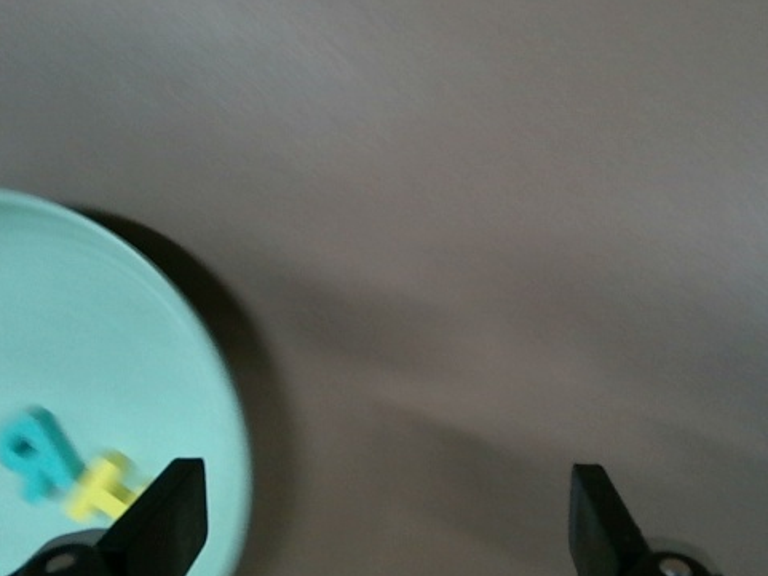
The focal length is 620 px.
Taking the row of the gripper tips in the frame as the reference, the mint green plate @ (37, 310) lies above it.
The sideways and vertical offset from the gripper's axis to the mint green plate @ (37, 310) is 14.9 centimeters left and 3.4 centimeters up.
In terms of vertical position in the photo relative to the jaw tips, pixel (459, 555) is further down.
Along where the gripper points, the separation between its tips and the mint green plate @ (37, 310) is 8.9 centimeters.
